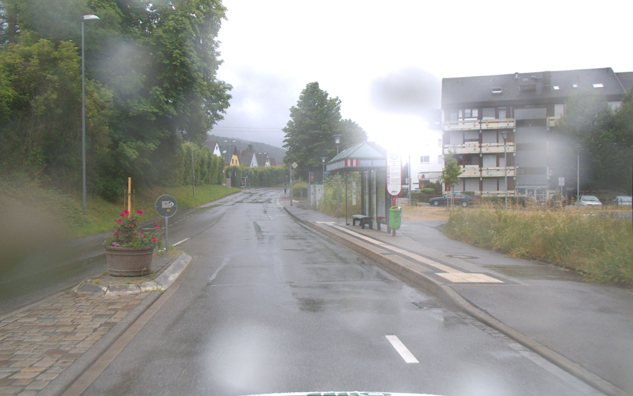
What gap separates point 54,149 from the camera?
2305cm

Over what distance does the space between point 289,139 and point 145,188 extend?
35165 mm

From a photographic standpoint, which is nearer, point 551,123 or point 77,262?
point 77,262

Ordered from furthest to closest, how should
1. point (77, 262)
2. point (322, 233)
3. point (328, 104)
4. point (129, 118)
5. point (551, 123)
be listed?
1. point (328, 104)
2. point (551, 123)
3. point (129, 118)
4. point (322, 233)
5. point (77, 262)

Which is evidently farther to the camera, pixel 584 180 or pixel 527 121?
pixel 527 121

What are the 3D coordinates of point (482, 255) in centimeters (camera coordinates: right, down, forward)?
(378, 136, 1253)

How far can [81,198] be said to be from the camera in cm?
2601

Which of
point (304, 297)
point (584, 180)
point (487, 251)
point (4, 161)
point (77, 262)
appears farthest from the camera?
point (584, 180)

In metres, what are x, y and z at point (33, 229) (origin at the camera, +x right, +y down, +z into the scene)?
(-9.54, 1.09, 17.63)

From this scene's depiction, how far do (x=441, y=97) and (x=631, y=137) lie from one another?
21918mm

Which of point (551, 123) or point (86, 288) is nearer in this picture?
point (86, 288)

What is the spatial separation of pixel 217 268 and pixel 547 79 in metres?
63.8

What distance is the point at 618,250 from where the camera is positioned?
9963mm

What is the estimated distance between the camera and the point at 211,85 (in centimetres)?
3563

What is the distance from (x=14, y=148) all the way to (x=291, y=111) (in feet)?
170

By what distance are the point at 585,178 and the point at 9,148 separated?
169ft

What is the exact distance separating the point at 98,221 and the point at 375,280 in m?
16.2

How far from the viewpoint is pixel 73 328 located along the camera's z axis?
598 centimetres

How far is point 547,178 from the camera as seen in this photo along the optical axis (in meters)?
62.9

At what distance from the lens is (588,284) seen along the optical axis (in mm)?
8637

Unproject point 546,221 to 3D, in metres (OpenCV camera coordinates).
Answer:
(5.63, 0.64, 13.34)

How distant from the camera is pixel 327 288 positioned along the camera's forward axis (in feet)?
28.9

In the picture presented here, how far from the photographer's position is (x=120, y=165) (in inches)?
1172
